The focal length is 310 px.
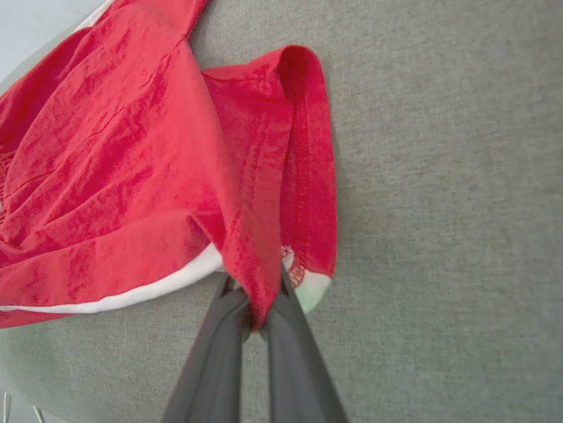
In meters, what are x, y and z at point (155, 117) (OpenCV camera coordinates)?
(-0.087, -0.066, 0.205)

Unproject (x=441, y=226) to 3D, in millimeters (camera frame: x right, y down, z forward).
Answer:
(65, 6, 130)

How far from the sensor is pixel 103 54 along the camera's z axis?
0.850 feet

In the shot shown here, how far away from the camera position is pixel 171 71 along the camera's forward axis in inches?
8.09

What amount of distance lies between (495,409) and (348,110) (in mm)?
137

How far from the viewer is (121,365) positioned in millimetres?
188

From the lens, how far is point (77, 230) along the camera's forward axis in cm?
20.6

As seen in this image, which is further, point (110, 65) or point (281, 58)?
point (110, 65)

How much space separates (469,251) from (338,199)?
5.7 cm

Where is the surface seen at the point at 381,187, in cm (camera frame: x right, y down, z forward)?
(4.5, -1.1, 14.4)

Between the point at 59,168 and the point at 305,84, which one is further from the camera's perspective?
the point at 59,168

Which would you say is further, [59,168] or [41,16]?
[41,16]

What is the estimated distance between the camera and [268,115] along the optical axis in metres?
0.165

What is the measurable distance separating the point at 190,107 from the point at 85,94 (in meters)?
0.160

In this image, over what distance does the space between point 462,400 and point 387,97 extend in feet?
0.428

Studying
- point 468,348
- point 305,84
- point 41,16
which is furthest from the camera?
point 41,16

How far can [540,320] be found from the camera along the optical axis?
111 millimetres

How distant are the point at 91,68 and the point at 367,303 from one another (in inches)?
11.77

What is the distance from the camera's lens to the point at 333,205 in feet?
0.474

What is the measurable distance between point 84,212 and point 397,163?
20.3cm

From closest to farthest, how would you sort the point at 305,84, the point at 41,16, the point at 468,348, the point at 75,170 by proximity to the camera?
the point at 468,348 → the point at 305,84 → the point at 75,170 → the point at 41,16

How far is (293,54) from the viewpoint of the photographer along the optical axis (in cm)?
16.9

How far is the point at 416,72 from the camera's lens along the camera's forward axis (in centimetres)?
14.9
